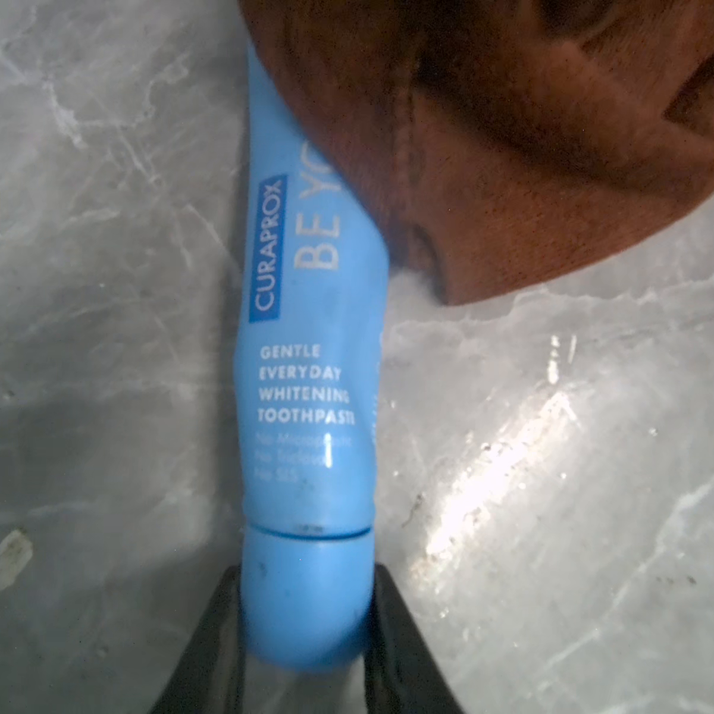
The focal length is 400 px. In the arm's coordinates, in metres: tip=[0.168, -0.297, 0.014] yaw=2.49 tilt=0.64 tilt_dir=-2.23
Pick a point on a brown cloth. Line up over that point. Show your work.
Brown cloth: pixel (564, 122)
Spot straight below the gripper: (316, 584)
Offset right in the image: about 0.055 m
Offset up in the image: about 0.096 m
Image right, in the arm's axes = (cos(yaw), sin(yaw)) = (cos(2.49), sin(2.49)) = (-0.795, 0.606)
Image up, in the arm's axes = (-sin(yaw), cos(yaw)) = (-0.606, -0.795)
Move = offset right * image right + offset up * image up = 0.055 * (-0.795, 0.606) + 0.096 * (-0.606, -0.795) = (-0.102, -0.043) m
Target = tip + move = (0.168, -0.297) + (-0.102, -0.043) = (0.066, -0.340) m
Length of the move = sqrt((-0.102)^2 + (-0.043)^2) = 0.111 m
Lined up before the move (within 0.02 m)? 0.111 >= 0.02, so no
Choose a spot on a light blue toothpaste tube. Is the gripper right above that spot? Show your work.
Light blue toothpaste tube: pixel (312, 371)
Spot straight below the gripper: (316, 584)
Offset right in the image: about -0.001 m
Offset up in the image: about 0.046 m
Image right, in the arm's axes = (cos(yaw), sin(yaw)) = (cos(2.49), sin(2.49)) = (-0.795, 0.606)
Image up, in the arm's axes = (-sin(yaw), cos(yaw)) = (-0.606, -0.795)
Move = offset right * image right + offset up * image up = -0.001 * (-0.795, 0.606) + 0.046 * (-0.606, -0.795) = (-0.027, -0.037) m
Target = tip + move = (0.168, -0.297) + (-0.027, -0.037) = (0.141, -0.334) m
Length of the move = sqrt((-0.027)^2 + (-0.037)^2) = 0.046 m
Lined up (within 0.02 m)? 0.046 >= 0.02, so no
